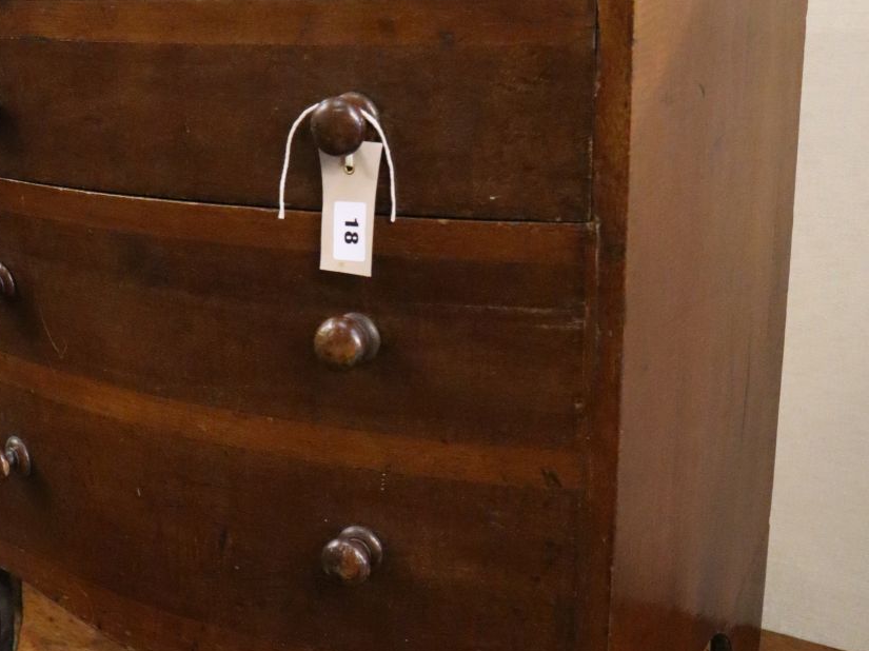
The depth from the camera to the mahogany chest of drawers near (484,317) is 124 centimetres.
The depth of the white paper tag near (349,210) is 126 centimetres.
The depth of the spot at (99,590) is 148 centimetres.
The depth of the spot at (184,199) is 133 centimetres.
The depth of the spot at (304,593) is 137 centimetres.
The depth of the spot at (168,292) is 135 centimetres.
